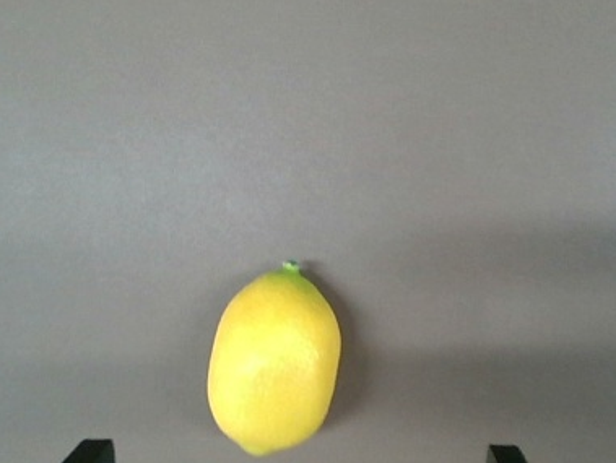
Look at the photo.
What's the depth of the lemon located at column 273, row 361 in this frame? 28.7 centimeters
The spot at column 218, row 169 and the spot at column 267, row 423: which is further from the camera? The spot at column 218, row 169
Let me know whether the spot at column 392, row 38 is farther from the camera than 60 centimeters. Yes or no? No
I need to know: is the spot at column 431, row 371 over 10 centimeters from the camera? Yes or no? Yes
How far back from the lens is the spot at column 361, row 36? 33.1 centimeters
